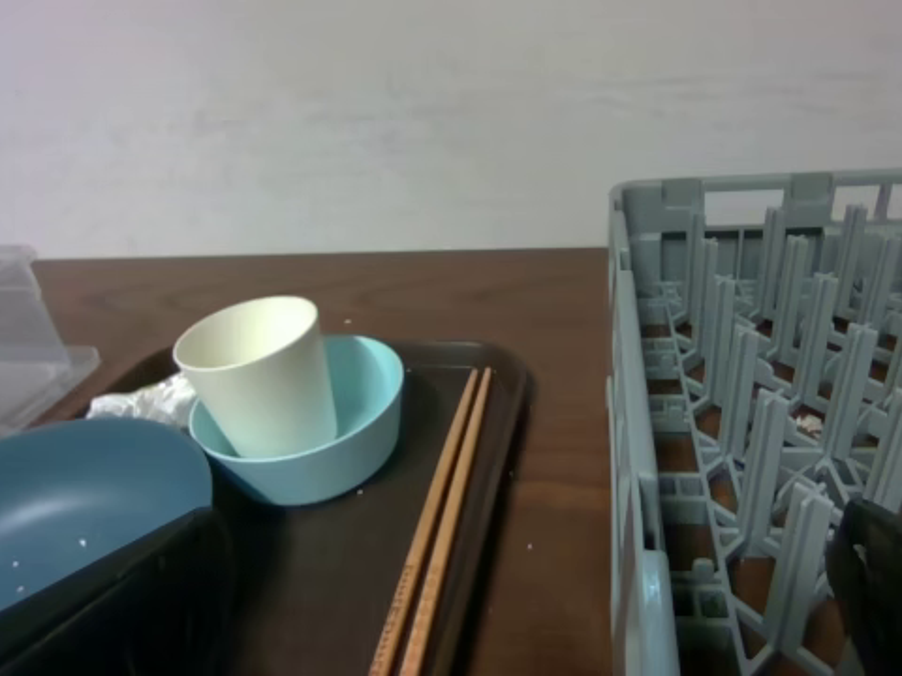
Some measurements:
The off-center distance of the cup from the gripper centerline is 124 mm left.
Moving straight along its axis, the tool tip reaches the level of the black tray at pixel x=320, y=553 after 156 mm.
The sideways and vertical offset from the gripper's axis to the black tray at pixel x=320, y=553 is 100 mm left and 151 mm down.
